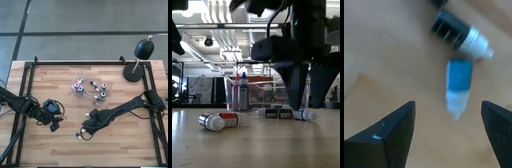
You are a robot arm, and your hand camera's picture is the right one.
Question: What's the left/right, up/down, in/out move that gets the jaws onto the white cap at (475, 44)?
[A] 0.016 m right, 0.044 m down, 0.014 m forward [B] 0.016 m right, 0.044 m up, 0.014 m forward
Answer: [B] 0.016 m right, 0.044 m up, 0.014 m forward

